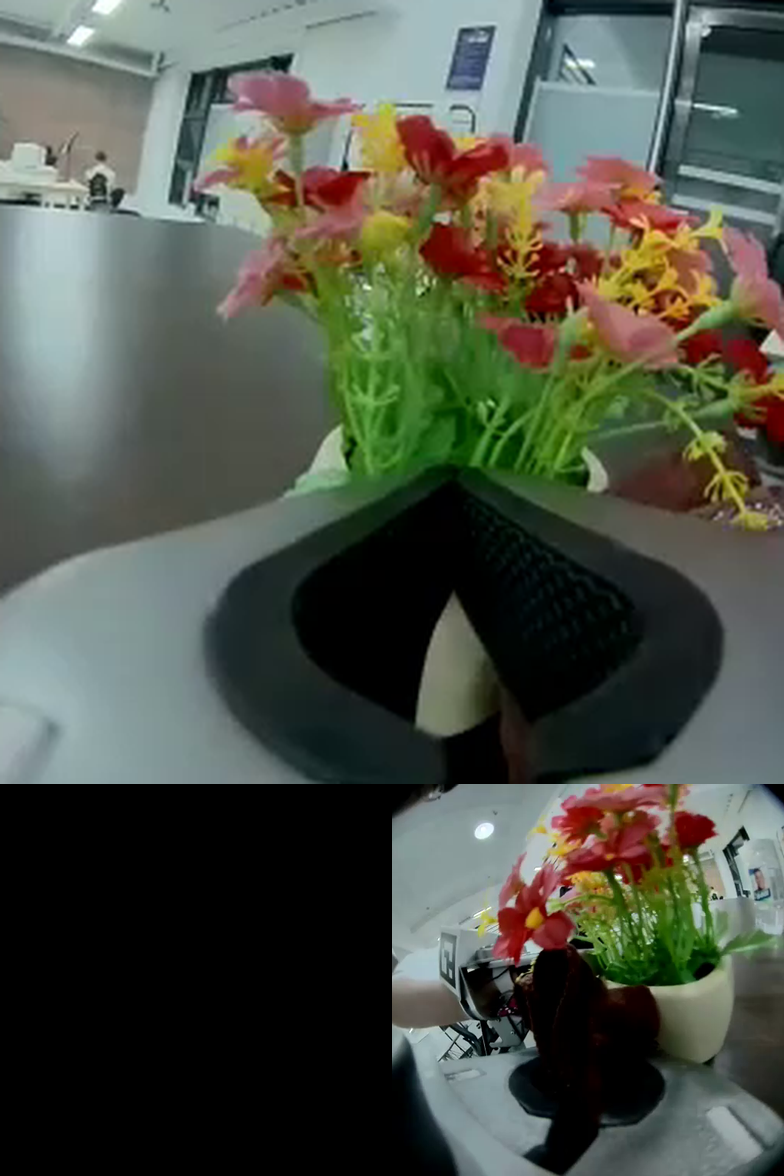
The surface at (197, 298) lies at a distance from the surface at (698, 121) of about 2.64 m.
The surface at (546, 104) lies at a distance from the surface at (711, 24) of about 1.20 m.
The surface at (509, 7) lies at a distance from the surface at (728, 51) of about 1.42 m.
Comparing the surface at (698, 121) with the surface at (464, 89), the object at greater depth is the surface at (464, 89).
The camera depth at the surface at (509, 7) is 1.88 m.
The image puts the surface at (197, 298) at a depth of 0.51 m.
